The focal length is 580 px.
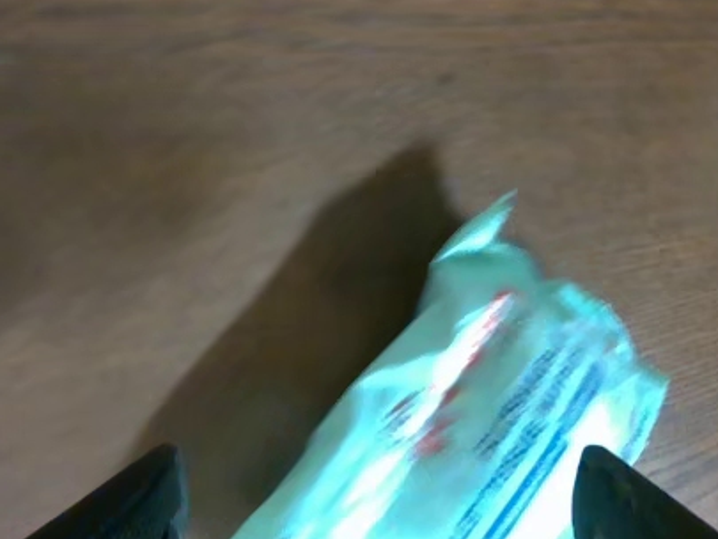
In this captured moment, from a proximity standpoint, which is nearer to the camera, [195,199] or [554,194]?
[195,199]

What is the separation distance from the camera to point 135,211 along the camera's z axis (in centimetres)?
12.9

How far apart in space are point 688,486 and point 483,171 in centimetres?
15.3

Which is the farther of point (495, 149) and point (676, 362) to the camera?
point (676, 362)

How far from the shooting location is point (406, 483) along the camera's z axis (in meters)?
0.121

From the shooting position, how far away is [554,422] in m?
0.126

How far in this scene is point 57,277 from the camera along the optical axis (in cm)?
12.5

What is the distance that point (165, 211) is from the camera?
13.2 cm

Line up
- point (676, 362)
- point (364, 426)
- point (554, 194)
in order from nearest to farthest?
point (364, 426), point (554, 194), point (676, 362)

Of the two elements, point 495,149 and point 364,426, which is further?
point 495,149

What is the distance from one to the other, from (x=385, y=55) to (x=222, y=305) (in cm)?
7.5

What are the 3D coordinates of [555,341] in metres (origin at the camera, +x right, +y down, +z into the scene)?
(0.044, 0.016, 0.129)

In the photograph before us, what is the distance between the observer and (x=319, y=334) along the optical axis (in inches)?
5.90

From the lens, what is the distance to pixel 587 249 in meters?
0.182

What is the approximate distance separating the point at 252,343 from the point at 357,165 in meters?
0.052

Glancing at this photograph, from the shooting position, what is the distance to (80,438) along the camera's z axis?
13.1 centimetres

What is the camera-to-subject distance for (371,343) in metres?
0.156

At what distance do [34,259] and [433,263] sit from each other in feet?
0.305

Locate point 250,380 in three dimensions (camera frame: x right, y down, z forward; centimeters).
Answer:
(-2.7, 2.8, 14.4)

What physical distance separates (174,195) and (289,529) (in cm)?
7.6

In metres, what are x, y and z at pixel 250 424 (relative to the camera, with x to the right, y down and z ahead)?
(-0.027, 0.039, 0.146)

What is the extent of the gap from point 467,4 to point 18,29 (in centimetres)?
10.8

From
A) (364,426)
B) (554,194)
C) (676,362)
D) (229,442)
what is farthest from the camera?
(676,362)
